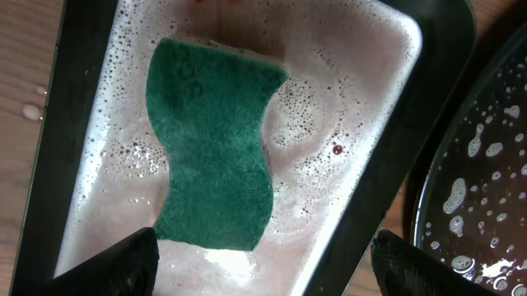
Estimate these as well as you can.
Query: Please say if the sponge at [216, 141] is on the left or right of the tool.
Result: Confirmed: left.
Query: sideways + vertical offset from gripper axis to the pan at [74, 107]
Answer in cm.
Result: The gripper should go 11.2 centimeters to the left and 2.5 centimeters up.
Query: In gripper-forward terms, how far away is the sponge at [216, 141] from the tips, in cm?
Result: The sponge at [216, 141] is 6.2 centimeters ahead.
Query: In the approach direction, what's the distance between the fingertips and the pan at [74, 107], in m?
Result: 0.081 meters along the approach axis.
